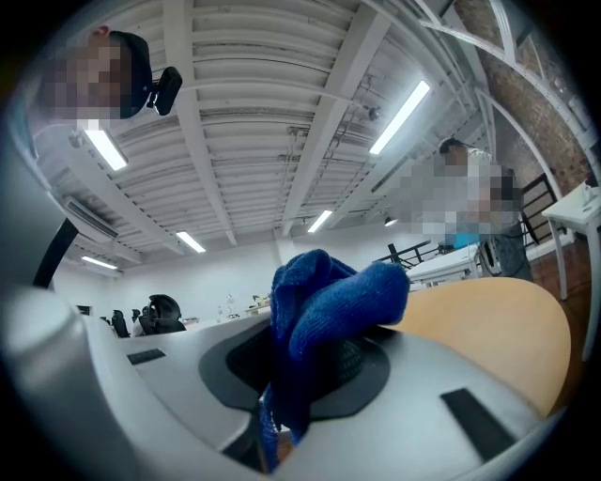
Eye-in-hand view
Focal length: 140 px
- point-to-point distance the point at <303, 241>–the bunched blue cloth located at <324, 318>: 4.20 m
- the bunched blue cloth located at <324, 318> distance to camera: 0.07 m
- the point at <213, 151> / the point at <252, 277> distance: 3.07 m
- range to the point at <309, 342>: 0.07 m
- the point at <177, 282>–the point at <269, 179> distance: 3.57 m
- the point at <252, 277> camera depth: 3.67 m
